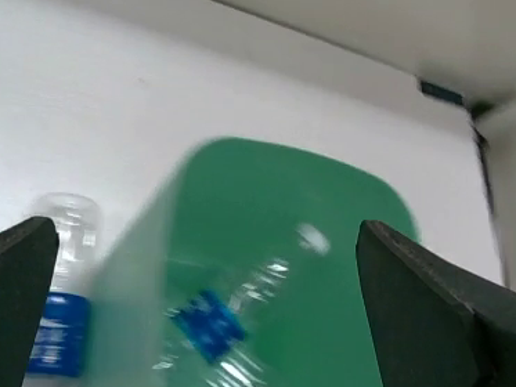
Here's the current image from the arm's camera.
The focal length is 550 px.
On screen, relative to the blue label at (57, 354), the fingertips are higher.
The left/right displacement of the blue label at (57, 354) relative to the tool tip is 13 cm left.
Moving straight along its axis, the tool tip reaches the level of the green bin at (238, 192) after 19 cm.
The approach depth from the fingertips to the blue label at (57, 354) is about 9 cm.
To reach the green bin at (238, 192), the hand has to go right.
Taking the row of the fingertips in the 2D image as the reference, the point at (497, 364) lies below it.
